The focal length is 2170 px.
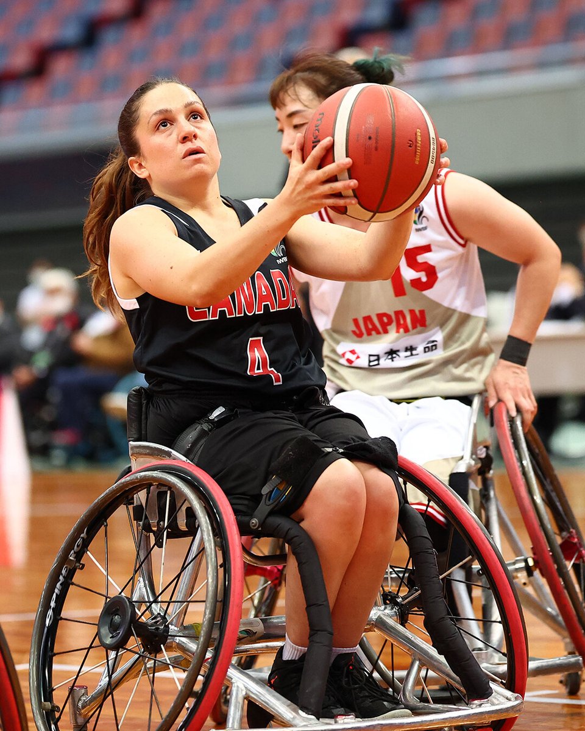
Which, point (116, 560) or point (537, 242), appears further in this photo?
point (116, 560)

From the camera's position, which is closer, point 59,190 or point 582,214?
point 582,214

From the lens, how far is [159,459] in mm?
4020

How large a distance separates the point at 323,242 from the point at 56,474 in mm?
13675

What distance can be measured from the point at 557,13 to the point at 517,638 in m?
16.3

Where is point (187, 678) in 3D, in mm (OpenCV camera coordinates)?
(-161, 482, 3346)

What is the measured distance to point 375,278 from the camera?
439cm

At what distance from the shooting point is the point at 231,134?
21328 mm

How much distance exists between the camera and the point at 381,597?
165 inches

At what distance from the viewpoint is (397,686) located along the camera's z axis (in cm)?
443

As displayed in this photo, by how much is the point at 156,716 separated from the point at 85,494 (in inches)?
367

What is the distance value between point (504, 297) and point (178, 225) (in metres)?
13.9

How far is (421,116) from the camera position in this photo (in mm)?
3887

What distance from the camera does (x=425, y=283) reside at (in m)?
5.52

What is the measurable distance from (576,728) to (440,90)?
15.2m

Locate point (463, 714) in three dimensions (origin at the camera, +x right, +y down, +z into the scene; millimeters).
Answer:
(279, 571, 3547)

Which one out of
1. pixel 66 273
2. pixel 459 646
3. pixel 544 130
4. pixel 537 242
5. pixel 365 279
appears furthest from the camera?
pixel 66 273

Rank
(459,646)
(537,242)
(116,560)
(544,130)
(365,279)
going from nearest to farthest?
1. (459,646)
2. (365,279)
3. (537,242)
4. (116,560)
5. (544,130)

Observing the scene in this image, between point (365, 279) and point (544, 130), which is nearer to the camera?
point (365, 279)

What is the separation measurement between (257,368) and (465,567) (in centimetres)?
102

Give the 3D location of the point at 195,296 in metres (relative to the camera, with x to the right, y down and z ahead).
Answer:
(-0.17, -0.12, 3.75)

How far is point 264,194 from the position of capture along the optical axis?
2202cm

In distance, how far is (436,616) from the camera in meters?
3.72
